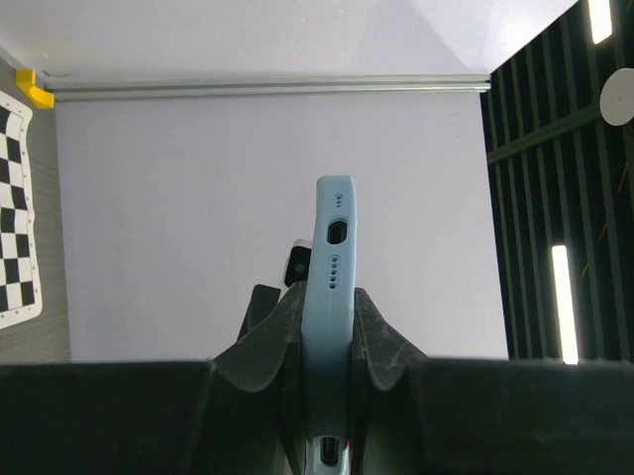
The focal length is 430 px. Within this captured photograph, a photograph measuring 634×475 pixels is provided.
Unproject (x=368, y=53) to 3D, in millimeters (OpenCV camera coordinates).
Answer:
(101, -362, 838)

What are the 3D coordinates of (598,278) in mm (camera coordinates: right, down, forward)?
(1412, 206, 2074)

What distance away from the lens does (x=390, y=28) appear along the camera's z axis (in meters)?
0.750

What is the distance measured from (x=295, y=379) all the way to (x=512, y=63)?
10.071ft

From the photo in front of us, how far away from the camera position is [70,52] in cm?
73.4

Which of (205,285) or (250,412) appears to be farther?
(205,285)

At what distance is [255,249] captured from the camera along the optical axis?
2.987 feet

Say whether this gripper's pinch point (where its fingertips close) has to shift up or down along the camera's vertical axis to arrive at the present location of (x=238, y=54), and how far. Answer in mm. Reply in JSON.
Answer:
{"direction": "up", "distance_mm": 357}

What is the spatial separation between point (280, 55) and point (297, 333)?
80.8 cm

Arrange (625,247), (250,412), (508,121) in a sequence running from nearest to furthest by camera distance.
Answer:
1. (250,412)
2. (625,247)
3. (508,121)

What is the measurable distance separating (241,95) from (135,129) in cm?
22.8

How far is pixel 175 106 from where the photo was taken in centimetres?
90.2

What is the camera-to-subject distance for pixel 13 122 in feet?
2.204

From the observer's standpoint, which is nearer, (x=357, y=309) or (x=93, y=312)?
(x=357, y=309)

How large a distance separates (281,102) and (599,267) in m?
1.938

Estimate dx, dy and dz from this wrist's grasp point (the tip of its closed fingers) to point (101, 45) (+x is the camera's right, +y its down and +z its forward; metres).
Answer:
(-0.360, -0.339, 0.569)

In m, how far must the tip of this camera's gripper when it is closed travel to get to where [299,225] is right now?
0.780

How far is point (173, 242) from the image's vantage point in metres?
0.886

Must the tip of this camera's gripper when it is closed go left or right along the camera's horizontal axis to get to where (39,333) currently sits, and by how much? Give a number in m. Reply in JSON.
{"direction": "left", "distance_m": 0.454}

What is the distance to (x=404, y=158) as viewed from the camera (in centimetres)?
96.9

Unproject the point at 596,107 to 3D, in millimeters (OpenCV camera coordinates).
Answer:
(1335, -622, 1975)

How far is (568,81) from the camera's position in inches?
85.13

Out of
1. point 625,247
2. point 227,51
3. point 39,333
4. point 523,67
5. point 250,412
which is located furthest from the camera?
point 523,67

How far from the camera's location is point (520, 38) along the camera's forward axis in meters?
0.823

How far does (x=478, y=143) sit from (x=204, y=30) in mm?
651

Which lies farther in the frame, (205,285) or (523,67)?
(523,67)

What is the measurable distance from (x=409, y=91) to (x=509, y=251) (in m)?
2.217
